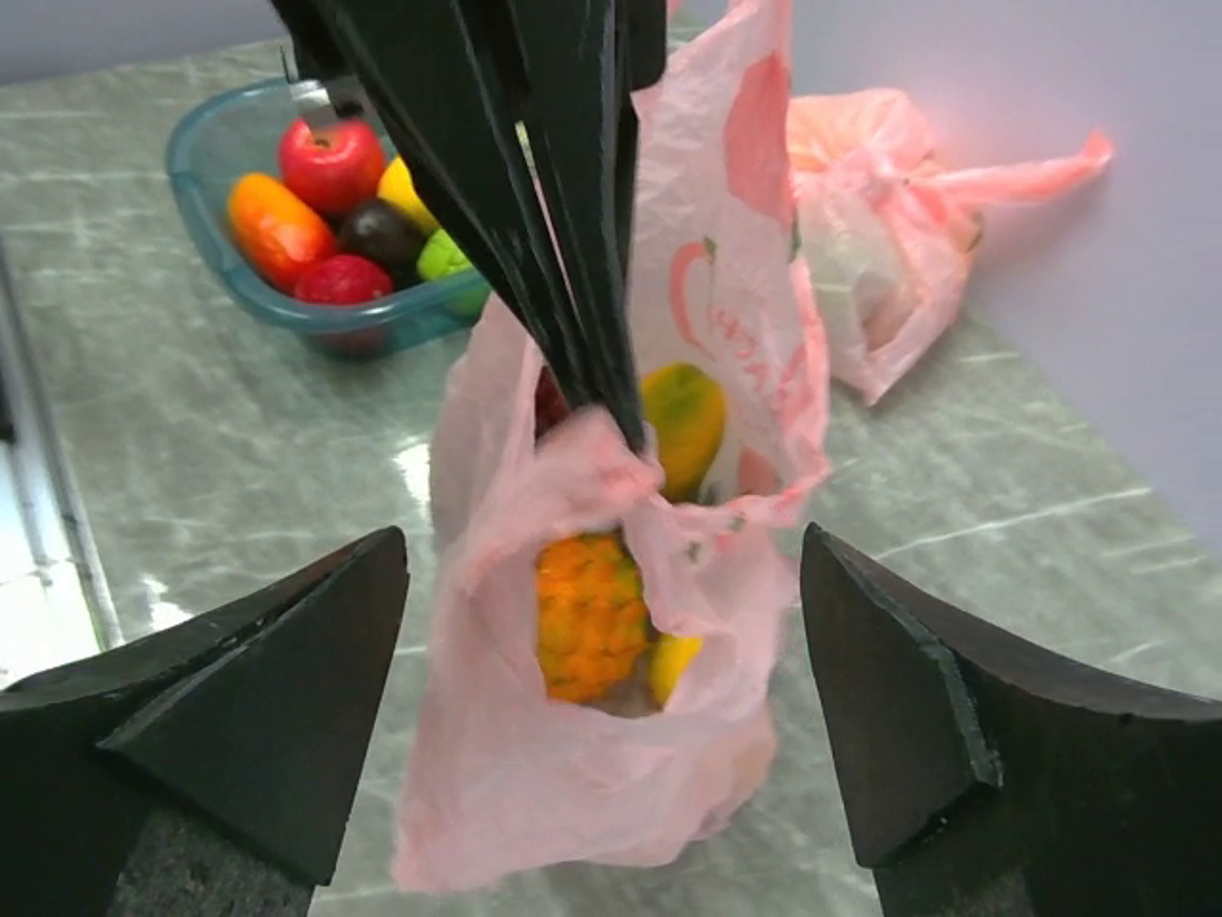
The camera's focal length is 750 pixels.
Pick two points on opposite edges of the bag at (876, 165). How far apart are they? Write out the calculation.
Real span ≈ 19.3 cm
Edges: (806, 98), (972, 258)
Span in the image = √((972 - 806)² + (258 - 98)²) = 231 px
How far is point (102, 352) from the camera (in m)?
0.53
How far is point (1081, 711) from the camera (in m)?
0.06
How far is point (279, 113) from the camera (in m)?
0.57
